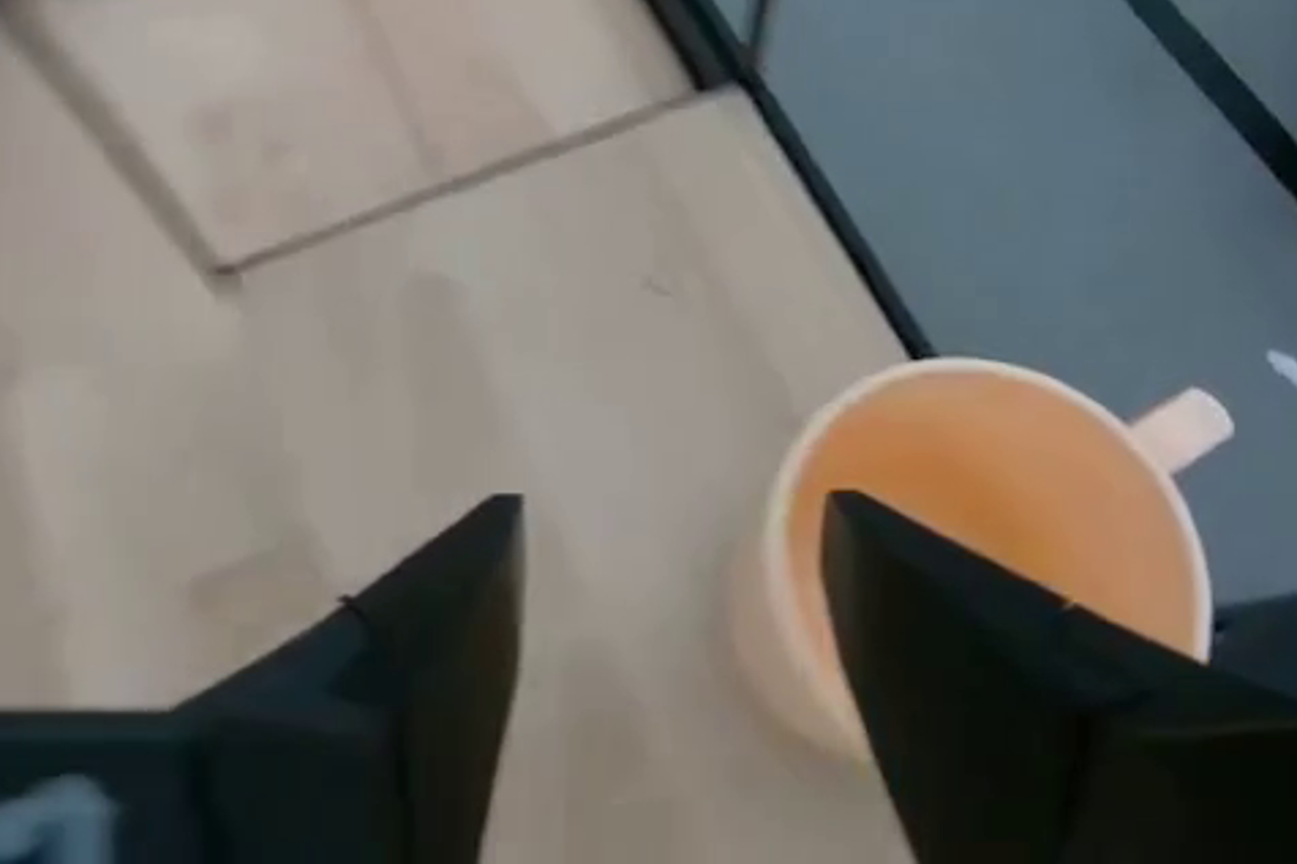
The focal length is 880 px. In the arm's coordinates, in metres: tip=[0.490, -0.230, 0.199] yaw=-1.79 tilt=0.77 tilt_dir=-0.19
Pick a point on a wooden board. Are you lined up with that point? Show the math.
Wooden board: pixel (344, 36)
Where the gripper would land if lowered straight down: (639, 659)
Gap right in the picture ≈ -0.124 m
Gap up in the picture ≈ 0.268 m
Picture right, in the arm's axes = (cos(yaw), sin(yaw)) = (cos(-1.79), sin(-1.79)) = (-0.217, -0.976)
Picture up, in the arm's axes = (-sin(yaw), cos(yaw)) = (0.976, -0.217)
Move = gap right × picture right + gap up × picture up = -0.124 × (-0.217, -0.976) + 0.268 × (0.976, -0.217) = (0.288, 0.063) m
Goal = tip + move = (0.490, -0.230) + (0.288, 0.063) = (0.778, -0.167) m
Length of the move = √(0.288² + 0.063²) = 0.295 m
Lined up (within 0.02 m)? 0.295 ≥ 0.02, so no
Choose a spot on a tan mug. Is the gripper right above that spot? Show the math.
Tan mug: pixel (968, 440)
Where the gripper would land if lowered straight down: (639, 659)
Gap right in the picture ≈ 0.073 m
Gap up in the picture ≈ 0.040 m
Picture right, in the arm's axes = (cos(yaw), sin(yaw)) = (cos(-1.79), sin(-1.79)) = (-0.217, -0.976)
Picture up, in the arm's axes = (-sin(yaw), cos(yaw)) = (0.976, -0.217)
Move = gap right × picture right + gap up × picture up = 0.073 × (-0.217, -0.976) + 0.040 × (0.976, -0.217) = (0.023, -0.080) m
Goal = tip + move = (0.490, -0.230) + (0.023, -0.080) = (0.513, -0.310) m
Length of the move = √(0.023² + (-0.080)²) = 0.083 m
Lined up (within 0.02 m)? 0.083 ≥ 0.02, so no
